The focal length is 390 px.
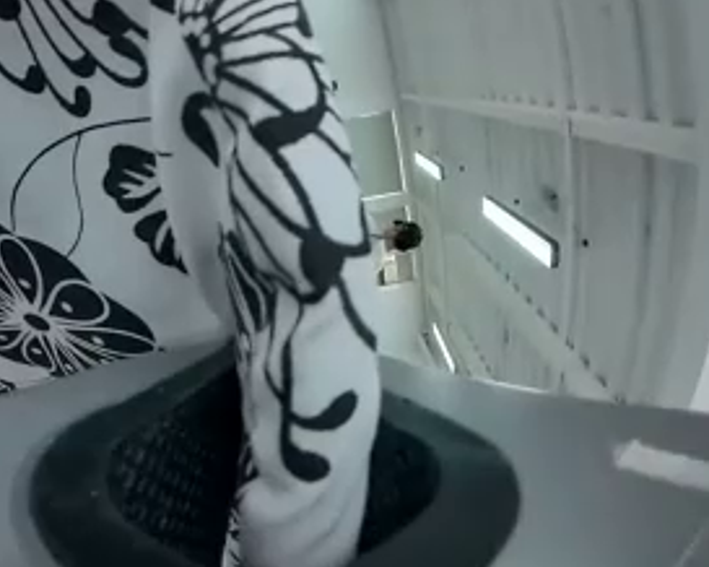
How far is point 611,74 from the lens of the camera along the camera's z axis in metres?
1.963

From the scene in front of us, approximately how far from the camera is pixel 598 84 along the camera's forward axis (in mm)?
2104

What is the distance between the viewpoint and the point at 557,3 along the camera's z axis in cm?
209.6

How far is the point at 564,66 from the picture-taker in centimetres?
231.0
